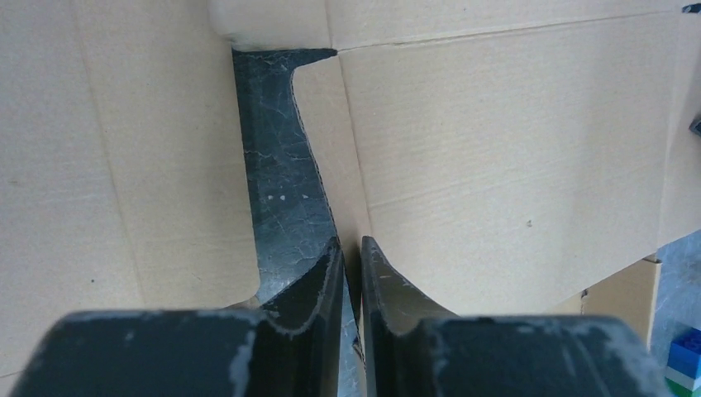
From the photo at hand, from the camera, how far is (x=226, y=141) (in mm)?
163

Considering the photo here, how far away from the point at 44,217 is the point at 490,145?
0.712 feet

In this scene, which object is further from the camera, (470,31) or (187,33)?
(470,31)

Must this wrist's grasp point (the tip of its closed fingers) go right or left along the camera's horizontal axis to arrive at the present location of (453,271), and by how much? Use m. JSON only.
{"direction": "right", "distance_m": 0.058}

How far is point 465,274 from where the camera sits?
0.685ft

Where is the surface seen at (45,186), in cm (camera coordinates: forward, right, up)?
(14.8, -13.0, 0.6)

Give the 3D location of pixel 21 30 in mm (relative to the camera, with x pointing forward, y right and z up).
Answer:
(133, -125, 64)

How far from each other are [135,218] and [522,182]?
20.8 centimetres

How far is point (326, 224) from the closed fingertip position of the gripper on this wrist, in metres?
0.079

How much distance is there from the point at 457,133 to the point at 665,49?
17.7 centimetres

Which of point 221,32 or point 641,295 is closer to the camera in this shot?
point 221,32

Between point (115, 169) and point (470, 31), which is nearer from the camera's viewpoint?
point (115, 169)

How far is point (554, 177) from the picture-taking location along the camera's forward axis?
221mm

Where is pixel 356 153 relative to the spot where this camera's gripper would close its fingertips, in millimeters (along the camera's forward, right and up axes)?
(25, 2, 41)

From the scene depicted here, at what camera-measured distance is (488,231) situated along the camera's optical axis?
209 mm

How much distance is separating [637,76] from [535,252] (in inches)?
5.43

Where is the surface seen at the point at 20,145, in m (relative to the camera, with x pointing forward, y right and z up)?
(0.142, -0.135, 0.022)

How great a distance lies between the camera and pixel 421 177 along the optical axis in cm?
18.7

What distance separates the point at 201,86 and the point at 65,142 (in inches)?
2.34

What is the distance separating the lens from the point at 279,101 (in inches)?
7.77

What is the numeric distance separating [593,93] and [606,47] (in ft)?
0.093

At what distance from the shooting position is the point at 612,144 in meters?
0.237

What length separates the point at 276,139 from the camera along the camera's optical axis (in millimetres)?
201

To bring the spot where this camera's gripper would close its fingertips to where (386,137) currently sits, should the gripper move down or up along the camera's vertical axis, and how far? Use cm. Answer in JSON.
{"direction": "up", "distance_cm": 4.9}

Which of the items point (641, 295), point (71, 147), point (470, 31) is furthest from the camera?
point (641, 295)

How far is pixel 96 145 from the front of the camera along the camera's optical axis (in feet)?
0.494

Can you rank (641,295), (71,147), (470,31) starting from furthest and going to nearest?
(641,295)
(470,31)
(71,147)
